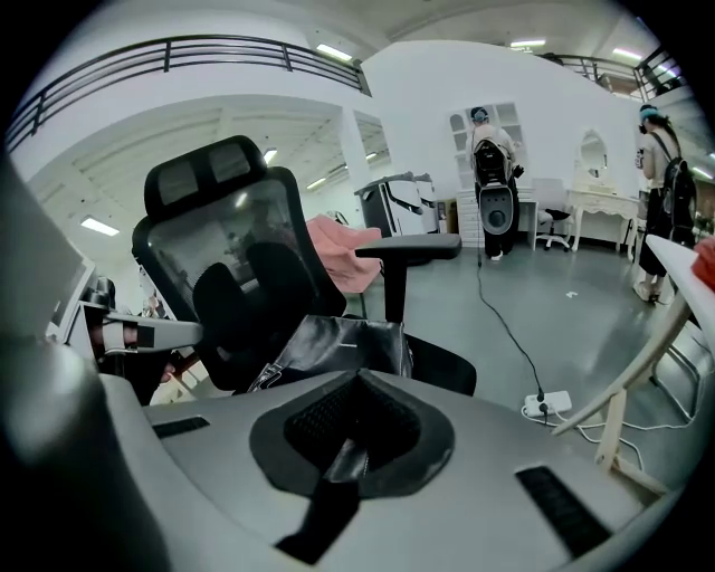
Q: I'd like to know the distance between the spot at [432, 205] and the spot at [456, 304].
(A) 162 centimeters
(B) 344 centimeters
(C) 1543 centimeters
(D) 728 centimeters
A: A
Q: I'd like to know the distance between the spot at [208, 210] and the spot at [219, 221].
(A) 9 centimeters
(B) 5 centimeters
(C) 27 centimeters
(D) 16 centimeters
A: B
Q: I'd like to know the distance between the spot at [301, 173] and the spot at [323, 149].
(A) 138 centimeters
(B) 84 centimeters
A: A
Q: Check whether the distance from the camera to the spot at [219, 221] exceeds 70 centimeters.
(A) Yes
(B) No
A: B
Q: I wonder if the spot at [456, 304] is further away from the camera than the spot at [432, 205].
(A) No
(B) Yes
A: A
